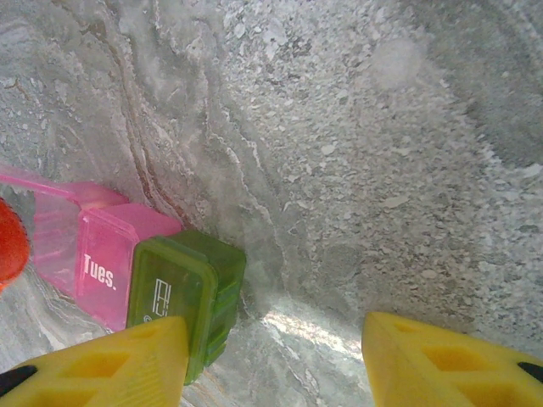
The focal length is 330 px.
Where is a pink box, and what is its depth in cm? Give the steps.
Position in the image: (112, 231)
Edge pixels: (80, 307), (141, 204)
Size in the image = √((141 - 80)² + (307 - 204)²) = 120 px
Physical size ≈ 4.3 cm
Distance = focal length · physical size / size in the image = 330 · 4.3 / 120 = 11.8 cm
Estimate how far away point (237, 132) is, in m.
0.105
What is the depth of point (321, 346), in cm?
10.2
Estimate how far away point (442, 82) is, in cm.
7.8
